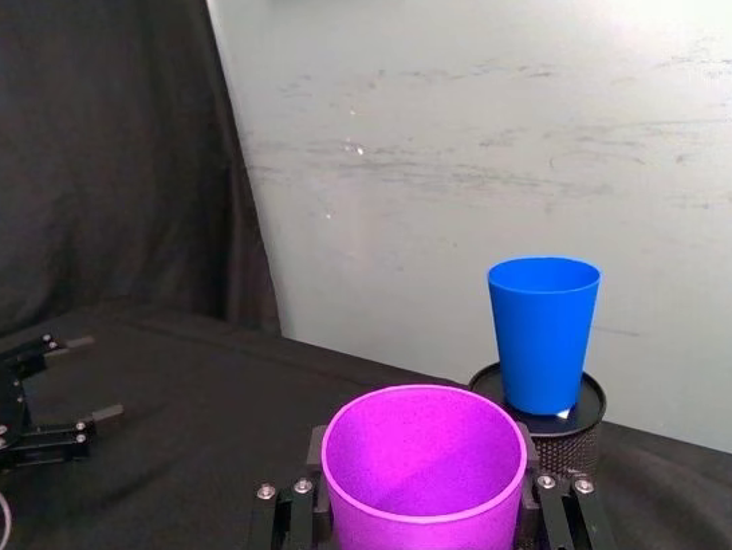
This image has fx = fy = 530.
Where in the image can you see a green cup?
Not found.

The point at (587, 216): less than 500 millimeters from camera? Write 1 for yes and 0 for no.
0

